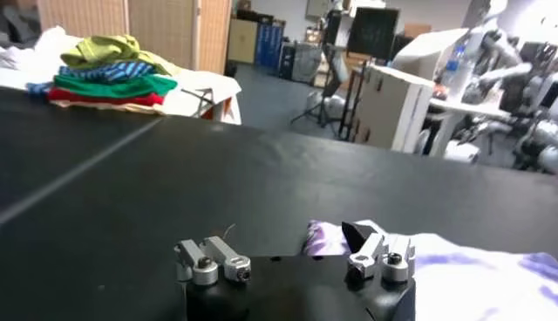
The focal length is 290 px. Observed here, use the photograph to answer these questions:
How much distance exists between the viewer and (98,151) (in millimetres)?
434

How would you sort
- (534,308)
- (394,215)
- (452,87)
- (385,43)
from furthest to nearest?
1. (385,43)
2. (452,87)
3. (394,215)
4. (534,308)

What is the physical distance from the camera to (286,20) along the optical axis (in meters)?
6.639

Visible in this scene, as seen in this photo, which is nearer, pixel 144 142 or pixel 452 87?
pixel 144 142

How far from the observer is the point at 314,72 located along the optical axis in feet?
19.229

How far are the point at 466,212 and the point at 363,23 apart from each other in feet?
6.428

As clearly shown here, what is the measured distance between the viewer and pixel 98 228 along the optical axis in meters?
0.289

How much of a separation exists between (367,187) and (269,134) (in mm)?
241

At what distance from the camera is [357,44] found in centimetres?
210.8

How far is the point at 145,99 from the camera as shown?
2.025 feet

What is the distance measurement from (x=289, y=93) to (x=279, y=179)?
4.484 metres

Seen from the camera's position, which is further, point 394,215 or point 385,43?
point 385,43

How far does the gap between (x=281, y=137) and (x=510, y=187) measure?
1.482 feet

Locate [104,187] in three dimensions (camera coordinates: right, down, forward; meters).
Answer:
(-0.218, 0.033, 0.354)

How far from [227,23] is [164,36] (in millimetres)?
601

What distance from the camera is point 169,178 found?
39.5cm

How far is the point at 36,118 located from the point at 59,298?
0.441 m

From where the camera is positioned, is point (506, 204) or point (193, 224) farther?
point (506, 204)

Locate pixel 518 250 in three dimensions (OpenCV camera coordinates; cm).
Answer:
(30.6, 11.4, 36.2)

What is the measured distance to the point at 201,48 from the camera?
79.43 inches

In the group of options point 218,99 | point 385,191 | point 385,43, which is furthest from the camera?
point 385,43

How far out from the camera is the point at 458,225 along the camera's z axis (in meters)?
0.395

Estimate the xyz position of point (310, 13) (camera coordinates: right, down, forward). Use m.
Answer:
(0.719, -3.354, 6.490)
